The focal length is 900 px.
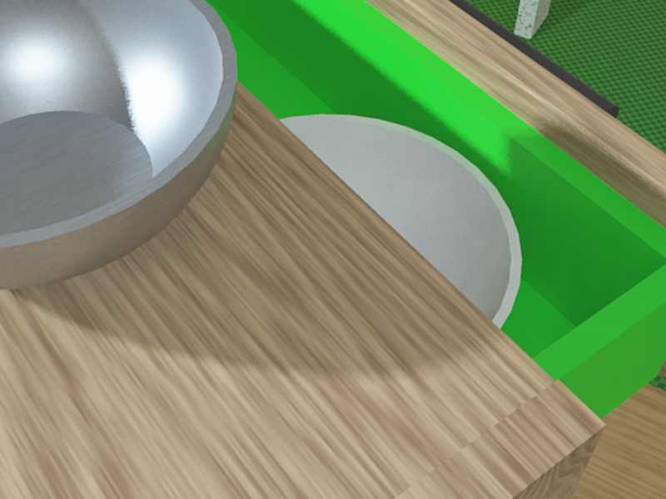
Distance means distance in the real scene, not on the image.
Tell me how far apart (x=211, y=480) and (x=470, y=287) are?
0.129 meters

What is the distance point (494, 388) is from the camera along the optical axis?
0.594 ft

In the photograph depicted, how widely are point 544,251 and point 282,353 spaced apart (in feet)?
0.405

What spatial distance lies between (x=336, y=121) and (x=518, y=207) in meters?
0.066

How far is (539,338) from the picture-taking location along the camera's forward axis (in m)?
0.283

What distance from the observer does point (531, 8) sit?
1.946m

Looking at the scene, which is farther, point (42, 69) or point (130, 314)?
point (42, 69)

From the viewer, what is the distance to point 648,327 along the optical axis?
23.4cm

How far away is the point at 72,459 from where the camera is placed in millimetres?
170

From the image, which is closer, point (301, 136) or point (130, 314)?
point (130, 314)

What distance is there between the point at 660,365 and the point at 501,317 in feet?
0.197

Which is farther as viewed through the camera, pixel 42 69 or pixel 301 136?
pixel 301 136

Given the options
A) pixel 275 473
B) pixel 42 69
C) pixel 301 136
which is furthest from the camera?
pixel 301 136

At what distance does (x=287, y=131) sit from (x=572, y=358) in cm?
9.0

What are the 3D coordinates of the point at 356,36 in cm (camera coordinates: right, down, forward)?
(0.8, -7.4, 31.2)

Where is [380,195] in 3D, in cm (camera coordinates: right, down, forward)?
(1.6, -1.8, 30.3)

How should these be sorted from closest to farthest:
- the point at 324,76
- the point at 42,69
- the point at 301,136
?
the point at 42,69 < the point at 301,136 < the point at 324,76

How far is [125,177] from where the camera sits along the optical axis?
21.3 cm

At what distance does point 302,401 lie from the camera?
179mm

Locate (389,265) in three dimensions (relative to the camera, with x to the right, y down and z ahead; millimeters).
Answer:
(13, 4, 201)

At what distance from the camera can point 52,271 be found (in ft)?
0.557

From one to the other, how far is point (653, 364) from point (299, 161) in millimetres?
124

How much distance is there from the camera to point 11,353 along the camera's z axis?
18.6cm
